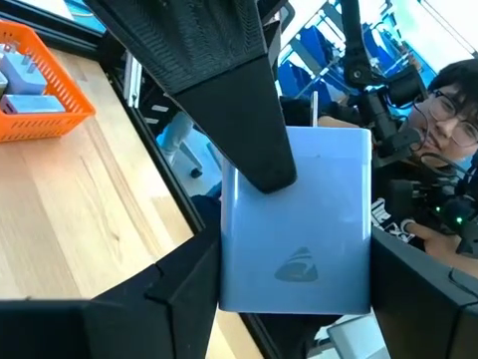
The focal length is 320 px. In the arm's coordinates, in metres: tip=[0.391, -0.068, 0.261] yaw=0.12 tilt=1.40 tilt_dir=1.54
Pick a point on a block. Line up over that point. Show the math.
Block: at (295, 228)
Where the gripper would land: (290, 239)
Offset right in the image ≈ -0.008 m
Offset up in the image ≈ -0.010 m (as if seen from straight overhead; perspective puts the point's pixel above the landing spot)
Image right, in the arm's axes = (cos(yaw), sin(yaw)) = (cos(0.12), sin(0.12)) = (0.993, 0.120)
Image up, in the arm's axes = (-sin(yaw), cos(yaw)) = (-0.120, 0.993)
Move = offset right × image right + offset up × image up = -0.008 × (0.993, 0.120) + (-0.010) × (-0.120, 0.993) = (-0.007, -0.011) m
New position = tip + move = (0.391, -0.068) + (-0.007, -0.011) = (0.384, -0.079) m
Distance to move = √((-0.007)² + (-0.011)²) = 0.013 m
Already lined up (within 0.02 m)? 0.013 < 0.02, so yes
